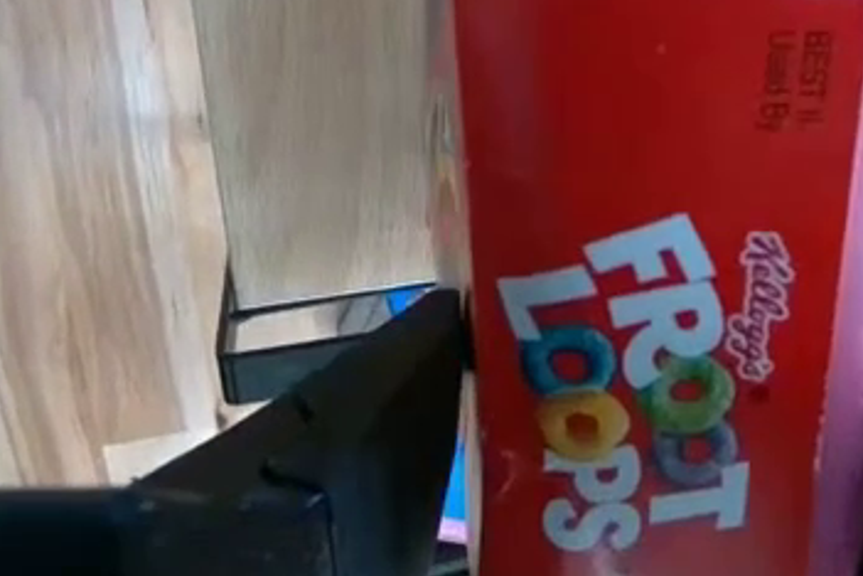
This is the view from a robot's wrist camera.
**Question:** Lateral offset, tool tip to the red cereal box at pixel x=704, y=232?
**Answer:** right: 0.2 centimetres

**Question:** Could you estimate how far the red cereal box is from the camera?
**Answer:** 6.5 centimetres

